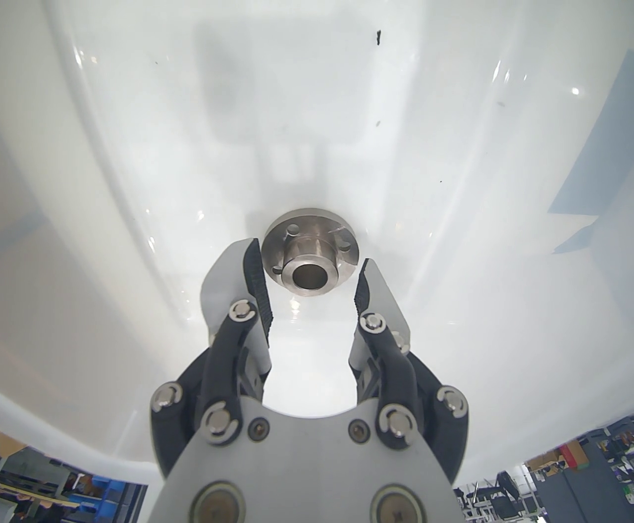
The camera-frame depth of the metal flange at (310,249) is 0.119 meters.
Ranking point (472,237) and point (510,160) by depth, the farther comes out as point (472,237).
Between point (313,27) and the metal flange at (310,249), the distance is 0.087 meters.
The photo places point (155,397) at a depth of 0.068 meters.
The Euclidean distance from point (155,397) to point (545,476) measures 6.129 meters.
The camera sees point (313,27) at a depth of 0.081 meters.
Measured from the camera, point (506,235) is 0.138 meters away.
